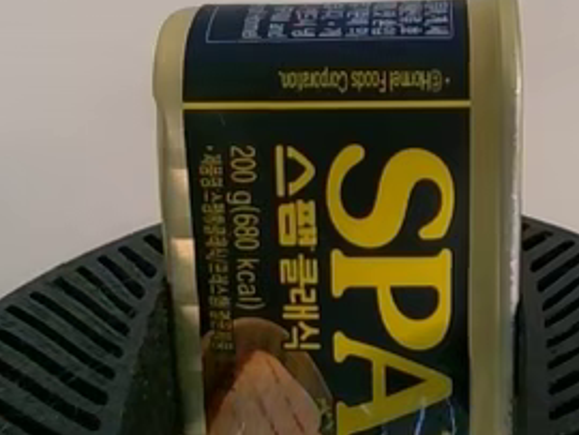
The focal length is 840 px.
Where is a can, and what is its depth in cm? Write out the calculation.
Pixel: (337, 136)
Edges: (172, 288), (517, 288)
Size in pixels = 517 - 172 = 345 px
Physical size ≈ 4.6 cm
Depth = focal length × physical size / size in pixels = 840 × 4.6 / 345 = 11.2 cm
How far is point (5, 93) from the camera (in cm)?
30.2
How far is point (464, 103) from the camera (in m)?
0.105
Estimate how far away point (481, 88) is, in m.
0.105
